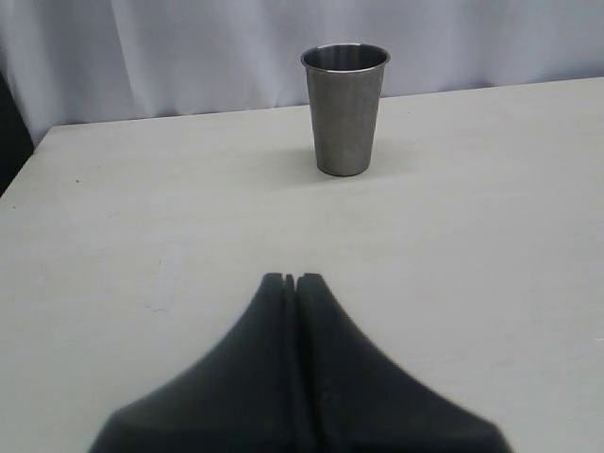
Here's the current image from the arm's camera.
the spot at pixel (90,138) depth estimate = 0.626m
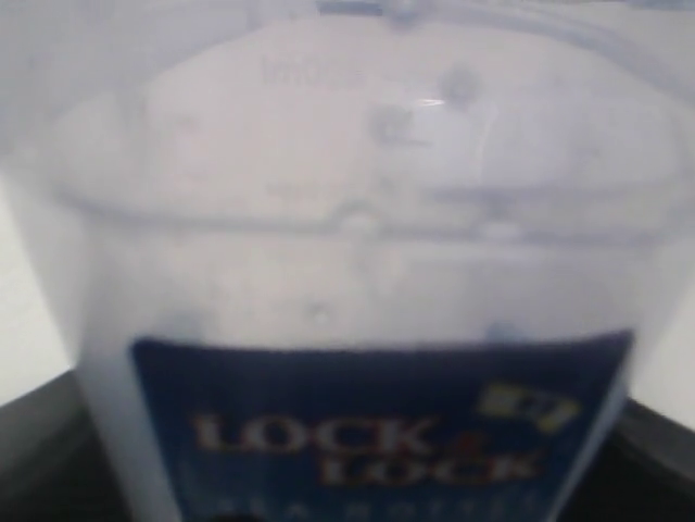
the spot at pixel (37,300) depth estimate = 0.236m
